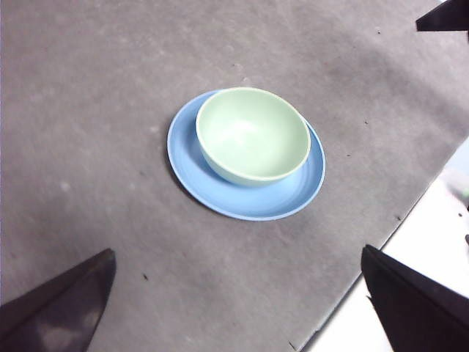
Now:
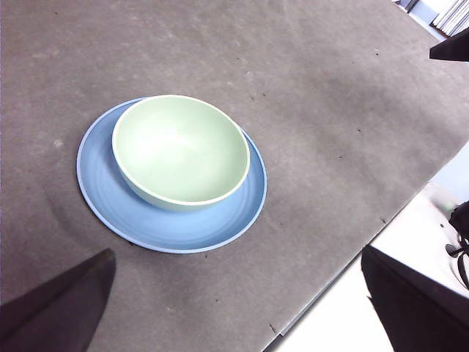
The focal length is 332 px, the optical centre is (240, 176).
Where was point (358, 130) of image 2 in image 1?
[365, 122]
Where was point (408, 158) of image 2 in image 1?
[420, 144]
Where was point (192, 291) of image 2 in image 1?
[211, 319]
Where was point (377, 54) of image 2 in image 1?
[378, 33]
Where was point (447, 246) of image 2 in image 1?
[466, 236]
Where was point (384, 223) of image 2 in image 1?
[399, 220]
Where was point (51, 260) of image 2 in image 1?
hidden
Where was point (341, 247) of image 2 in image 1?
[356, 252]
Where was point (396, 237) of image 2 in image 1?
[413, 234]
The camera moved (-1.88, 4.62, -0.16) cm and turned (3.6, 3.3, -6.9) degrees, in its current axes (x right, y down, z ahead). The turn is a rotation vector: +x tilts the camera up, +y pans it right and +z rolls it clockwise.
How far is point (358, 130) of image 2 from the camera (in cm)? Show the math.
Same point in image 1: (365, 122)
Lens distortion: small
Corrected for the turn = (365, 122) rotated by (-3.6, -3.3, 6.9) degrees = (347, 158)
Disparity in y = 158 - 130 = 28 px
Pixels from centre = 158 - 176 = -18 px
Depth = (focal length * move down - pixels from centre * move ahead) / disparity = (332 * 4.62 - (-18) * (-0.16)) / 28 = (1533.84 - 2.88) / 28 = 1530.96 / 28 = 54.7 cm
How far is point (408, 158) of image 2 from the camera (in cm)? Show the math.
Same point in image 1: (420, 144)
Lens distortion: small
Corrected for the turn = (420, 144) rotated by (-3.6, -3.3, 6.9) degrees = (397, 186)
Disparity in y = 186 - 158 = 28 px
Pixels from centre = 186 - 176 = 10 px
Depth = (focal length * move down - pixels from centre * move ahead) / disparity = (332 * 4.62 - 10 * (-0.16)) / 28 = (1533.84 - (-1.6)) / 28 = 1535.44 / 28 = 54.8 cm
